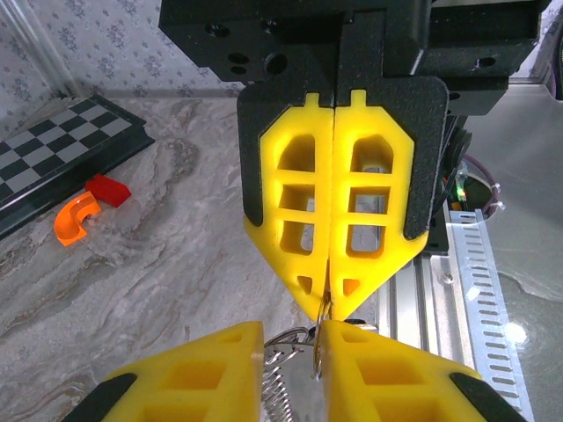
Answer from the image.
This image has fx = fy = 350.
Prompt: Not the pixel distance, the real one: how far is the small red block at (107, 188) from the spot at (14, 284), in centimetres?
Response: 16.8 centimeters

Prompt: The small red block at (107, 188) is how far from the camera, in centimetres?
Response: 50.8 centimeters

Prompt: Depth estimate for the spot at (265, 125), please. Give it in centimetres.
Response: 9.1 centimeters

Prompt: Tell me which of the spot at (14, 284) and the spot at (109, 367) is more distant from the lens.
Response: the spot at (14, 284)

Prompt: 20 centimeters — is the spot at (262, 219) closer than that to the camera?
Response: yes

